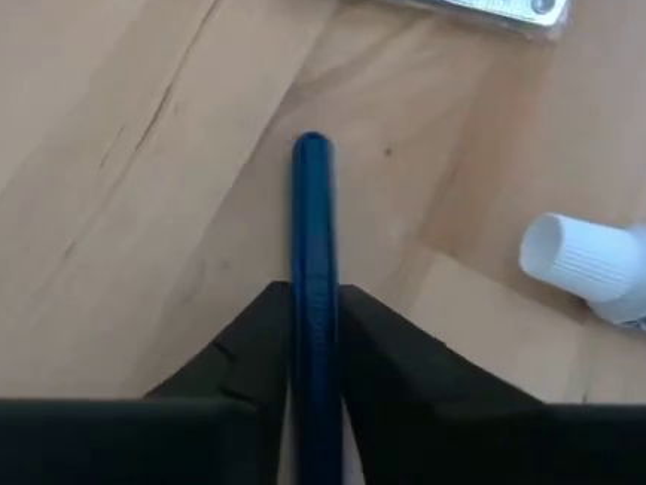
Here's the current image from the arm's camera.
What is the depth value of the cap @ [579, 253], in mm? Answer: It's roughly 97 mm from the lens.
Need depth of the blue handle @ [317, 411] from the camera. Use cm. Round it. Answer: That's 9 cm.
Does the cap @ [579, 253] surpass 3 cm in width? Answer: Nope
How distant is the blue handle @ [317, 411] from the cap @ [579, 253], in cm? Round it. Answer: approx 6 cm
